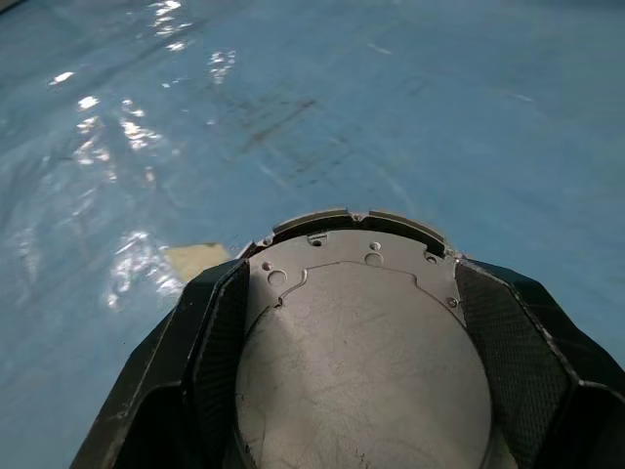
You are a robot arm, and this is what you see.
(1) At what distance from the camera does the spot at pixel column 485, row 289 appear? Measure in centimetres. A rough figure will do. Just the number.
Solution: 8
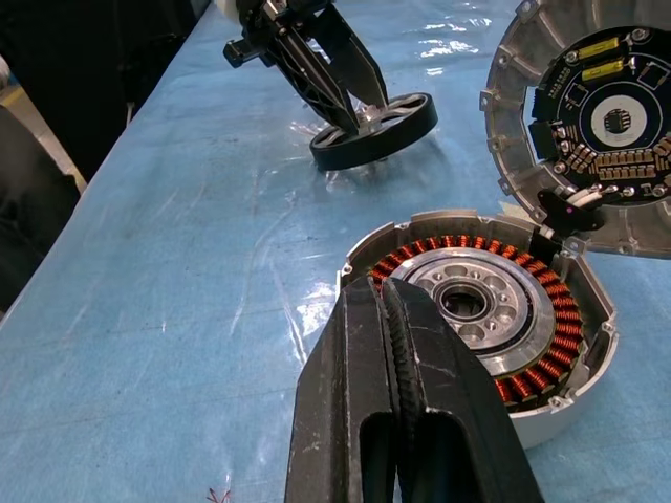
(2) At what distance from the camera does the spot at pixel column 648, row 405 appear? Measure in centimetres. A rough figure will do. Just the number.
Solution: 14
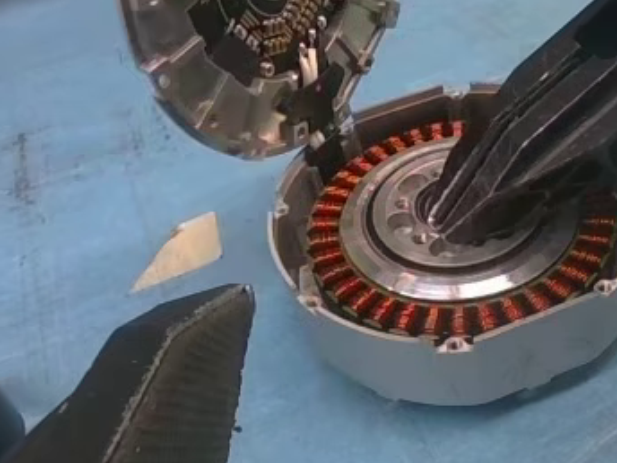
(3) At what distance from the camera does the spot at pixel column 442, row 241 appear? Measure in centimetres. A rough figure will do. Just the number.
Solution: 16
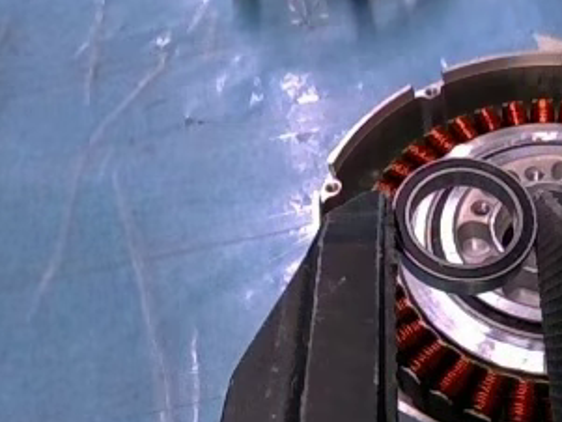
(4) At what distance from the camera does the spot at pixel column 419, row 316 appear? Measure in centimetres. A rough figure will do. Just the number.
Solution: 13
